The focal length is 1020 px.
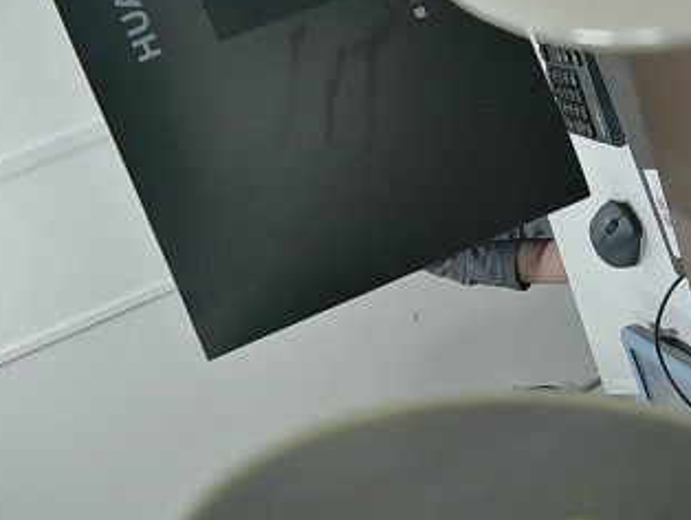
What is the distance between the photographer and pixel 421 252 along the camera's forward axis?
756 mm

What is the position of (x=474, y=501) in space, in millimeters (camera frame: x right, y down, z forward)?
(18, 34, 142)

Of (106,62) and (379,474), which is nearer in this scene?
(379,474)

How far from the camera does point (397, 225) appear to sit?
2.475 feet

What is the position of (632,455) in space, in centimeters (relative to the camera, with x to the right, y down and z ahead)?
(3.9, 2.7, 13.5)

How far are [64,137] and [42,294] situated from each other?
395mm

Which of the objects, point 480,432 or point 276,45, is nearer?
point 480,432

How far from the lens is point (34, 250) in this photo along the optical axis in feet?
8.414

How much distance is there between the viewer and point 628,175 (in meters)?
1.071

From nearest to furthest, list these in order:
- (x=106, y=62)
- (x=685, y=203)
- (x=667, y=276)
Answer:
(x=685, y=203) < (x=106, y=62) < (x=667, y=276)

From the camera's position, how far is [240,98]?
2.455 ft

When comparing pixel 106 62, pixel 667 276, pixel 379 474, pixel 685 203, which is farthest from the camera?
pixel 667 276

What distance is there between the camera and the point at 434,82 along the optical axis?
76.1cm

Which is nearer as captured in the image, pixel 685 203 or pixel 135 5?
pixel 685 203

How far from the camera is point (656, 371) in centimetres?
115.6

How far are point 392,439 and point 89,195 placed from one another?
250.7 cm

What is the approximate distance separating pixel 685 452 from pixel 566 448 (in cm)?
1.6

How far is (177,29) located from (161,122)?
0.069 meters

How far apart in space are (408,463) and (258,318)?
606 mm

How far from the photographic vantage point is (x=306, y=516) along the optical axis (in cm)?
13.5

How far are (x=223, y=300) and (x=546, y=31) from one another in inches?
26.23

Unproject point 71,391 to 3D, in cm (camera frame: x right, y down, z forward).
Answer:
(-69.8, 33.6, 266.9)

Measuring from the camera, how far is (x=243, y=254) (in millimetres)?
743
